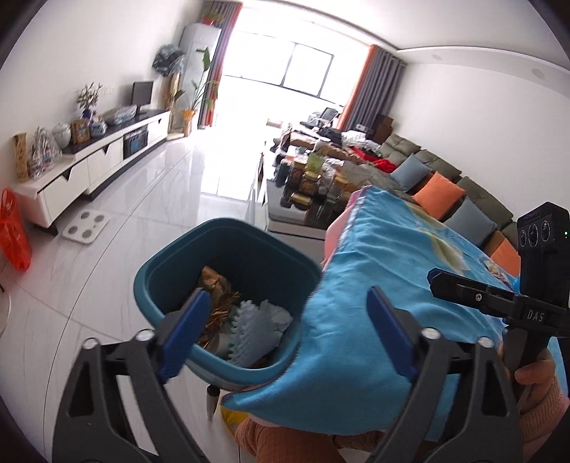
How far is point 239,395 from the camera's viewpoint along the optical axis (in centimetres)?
13.5

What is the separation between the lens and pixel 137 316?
2.303ft

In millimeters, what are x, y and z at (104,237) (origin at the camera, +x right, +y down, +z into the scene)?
(-1059, 44, 936)

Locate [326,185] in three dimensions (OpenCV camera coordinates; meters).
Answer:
(0.198, -0.227, 1.097)

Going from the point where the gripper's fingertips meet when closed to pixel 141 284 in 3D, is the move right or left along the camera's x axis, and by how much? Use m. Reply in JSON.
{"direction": "left", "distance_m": 0.144}

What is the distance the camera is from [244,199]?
1.763 metres

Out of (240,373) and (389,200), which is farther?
(389,200)

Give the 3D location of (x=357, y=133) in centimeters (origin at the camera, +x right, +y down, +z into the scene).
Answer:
(100.3, -138.9, 283.9)

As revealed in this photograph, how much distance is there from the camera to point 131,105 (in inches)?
61.21

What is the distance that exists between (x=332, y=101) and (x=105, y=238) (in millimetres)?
4737

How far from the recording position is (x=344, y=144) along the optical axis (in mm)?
2819

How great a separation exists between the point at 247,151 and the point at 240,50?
101.77 inches

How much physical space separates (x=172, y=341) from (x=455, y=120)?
119.48 inches

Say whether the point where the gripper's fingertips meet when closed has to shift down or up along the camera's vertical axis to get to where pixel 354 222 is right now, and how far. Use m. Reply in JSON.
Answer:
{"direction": "up", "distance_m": 0.046}

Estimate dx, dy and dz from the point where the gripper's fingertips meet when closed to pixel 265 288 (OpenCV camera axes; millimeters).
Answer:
(-34, 55, 197)

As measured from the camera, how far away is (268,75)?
3.699 meters

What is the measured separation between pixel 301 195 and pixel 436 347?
1072 millimetres

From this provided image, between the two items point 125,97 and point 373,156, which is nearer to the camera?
point 125,97

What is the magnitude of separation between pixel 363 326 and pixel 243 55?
4825mm

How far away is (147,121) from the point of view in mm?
1641

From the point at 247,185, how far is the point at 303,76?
3413mm

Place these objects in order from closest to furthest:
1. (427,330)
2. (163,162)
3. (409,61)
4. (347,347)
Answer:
1. (427,330)
2. (347,347)
3. (163,162)
4. (409,61)

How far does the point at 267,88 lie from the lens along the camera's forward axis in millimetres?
3873

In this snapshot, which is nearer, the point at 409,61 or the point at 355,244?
the point at 355,244

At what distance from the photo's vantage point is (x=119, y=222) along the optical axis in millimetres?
1082

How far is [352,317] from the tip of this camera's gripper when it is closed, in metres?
0.076

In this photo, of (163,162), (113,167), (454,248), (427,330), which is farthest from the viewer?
(163,162)
